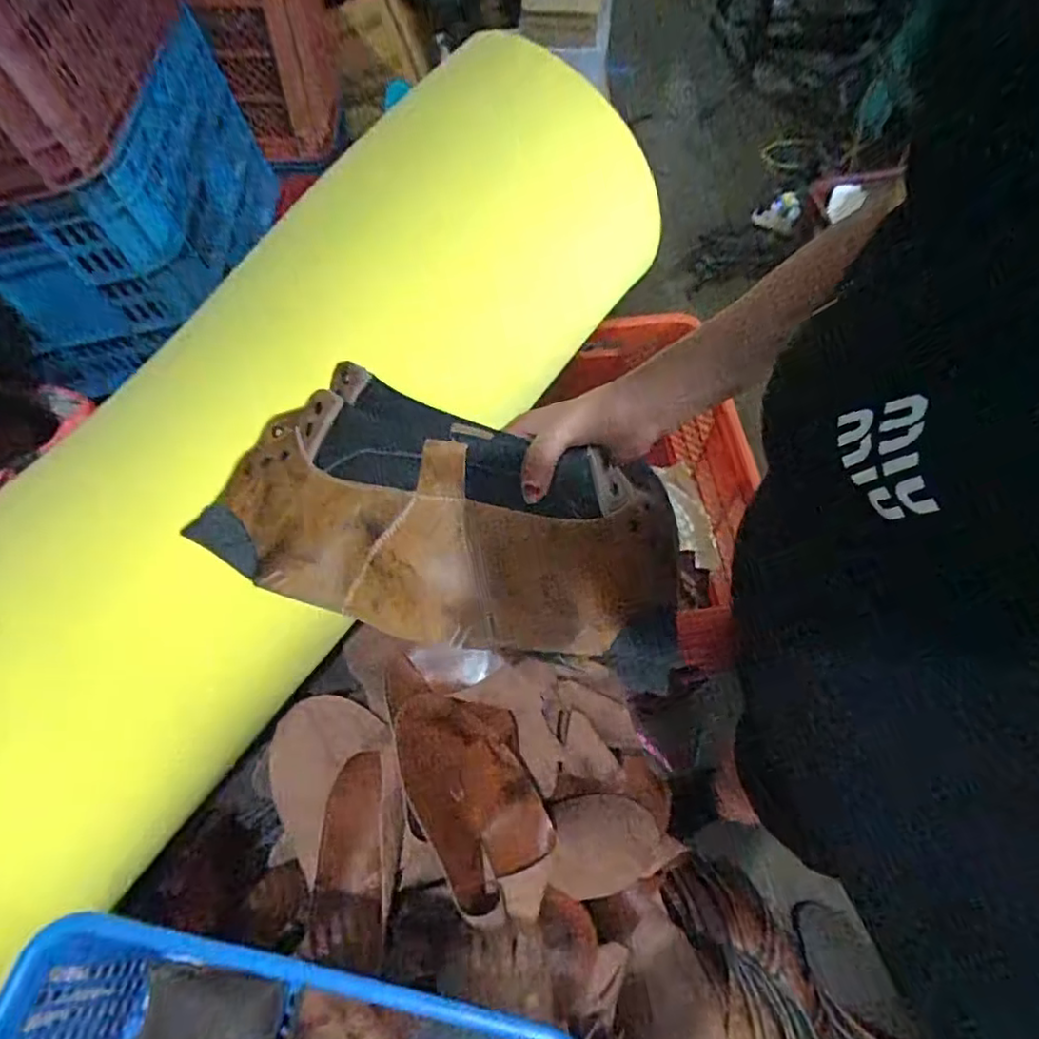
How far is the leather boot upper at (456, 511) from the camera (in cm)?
44.3
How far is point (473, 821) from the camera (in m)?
0.657
